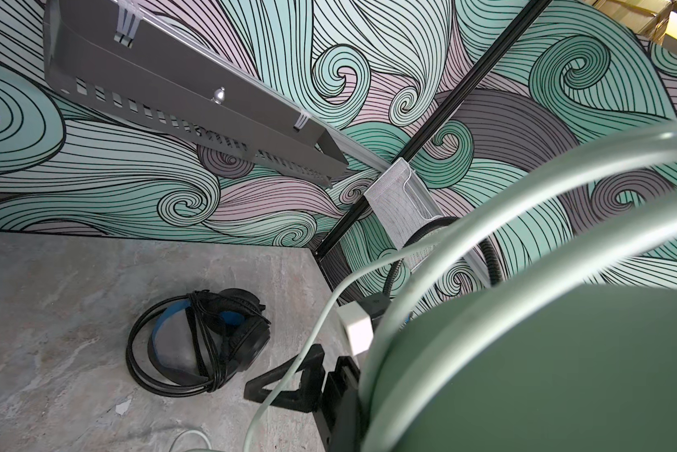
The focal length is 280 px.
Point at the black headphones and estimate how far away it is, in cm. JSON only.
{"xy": [209, 308], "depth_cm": 53.7}
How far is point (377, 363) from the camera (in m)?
0.08
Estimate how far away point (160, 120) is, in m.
0.32
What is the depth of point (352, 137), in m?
0.71
